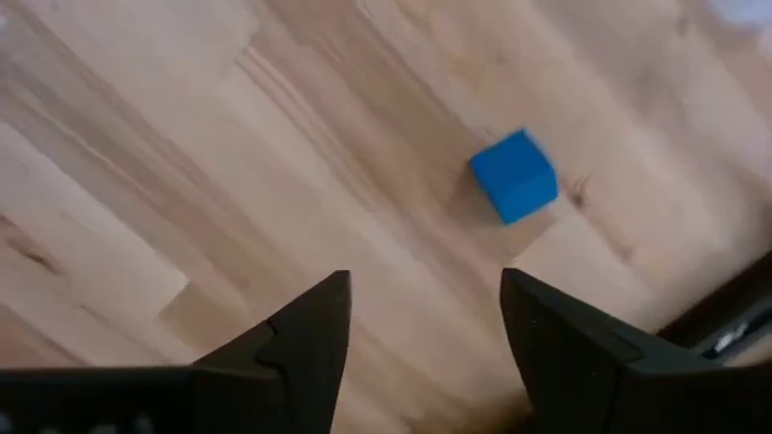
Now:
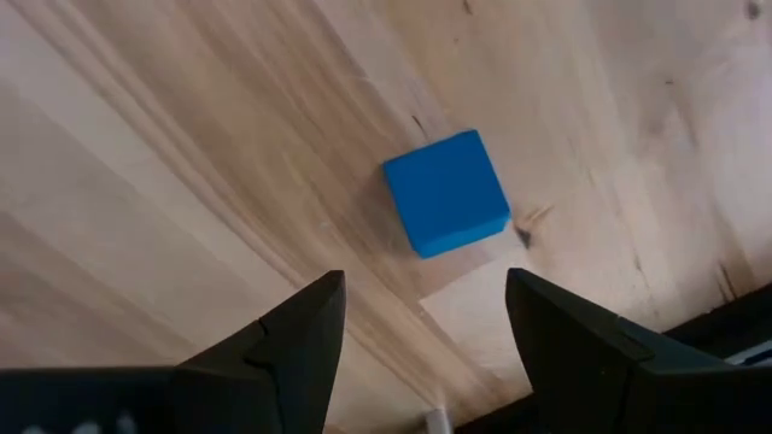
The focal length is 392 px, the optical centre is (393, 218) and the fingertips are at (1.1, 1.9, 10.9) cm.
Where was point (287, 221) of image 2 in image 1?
[412, 208]
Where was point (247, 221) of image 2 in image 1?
[386, 209]
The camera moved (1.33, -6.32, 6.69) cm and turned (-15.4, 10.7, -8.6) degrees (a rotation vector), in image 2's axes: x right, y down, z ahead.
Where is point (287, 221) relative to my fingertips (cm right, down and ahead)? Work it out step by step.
Match in image 1: (412, 208)
Lens distortion: small
With the camera's turn undone = (412, 208) rotated by (15.4, -10.7, 8.6) degrees = (347, 96)
Shift in y = 96 - 221 = -125 px
Pixels from centre = 96 - 218 = -122 px
Depth = (focal length × move down - pixels from centre × move ahead) / shift = (392 × (-6.32) - (-122) × 6.69) / (-125) = (-2477.44 - (-816.18)) / (-125) = -1661.26 / (-125) = 13.3 cm
Right of the camera = (x - centre x) × depth / focal length = (287 - 393) × 13.3 / 392 = -3.6 cm
Down from the camera = (y - centre y) × depth / focal length = (221 - 218) × 13.3 / 392 = 0.1 cm
Offset = (right, down, depth) - fingertips = (-3.6, 0.1, 13.3) - (1.1, 1.9, 10.9) = (-4.7, -1.8, 2.4) cm
Would the fingertips close on that exact spot? no
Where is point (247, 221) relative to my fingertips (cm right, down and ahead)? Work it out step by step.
Match in image 1: (386, 209)
Lens distortion: small
With the camera's turn undone = (386, 209) rotated by (15.4, -10.7, 8.6) degrees = (319, 92)
Shift in y = 92 - 221 = -129 px
Pixels from centre = 92 - 218 = -126 px
Depth = (focal length × move down - pixels from centre × move ahead) / shift = (392 × (-6.32) - (-126) × 6.69) / (-129) = (-2477.44 - (-842.94)) / (-129) = -1634.5 / (-129) = 12.7 cm
Right of the camera = (x - centre x) × depth / focal length = (247 - 393) × 12.7 / 392 = -4.7 cm
Down from the camera = (y - centre y) × depth / focal length = (221 - 218) × 12.7 / 392 = 0.1 cm
Offset = (right, down, depth) - fingertips = (-4.7, 0.1, 12.7) - (1.1, 1.9, 10.9) = (-5.8, -1.8, 1.8) cm
Would the fingertips close on that exact spot? no
